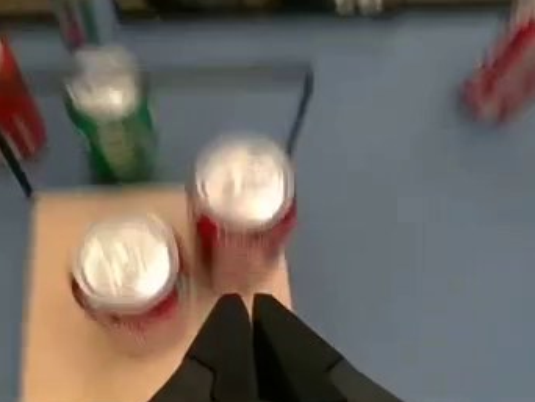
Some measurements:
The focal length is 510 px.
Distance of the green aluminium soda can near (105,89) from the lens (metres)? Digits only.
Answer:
0.356
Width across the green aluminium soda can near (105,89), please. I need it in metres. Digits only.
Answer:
0.054
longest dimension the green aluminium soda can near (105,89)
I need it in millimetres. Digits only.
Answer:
96
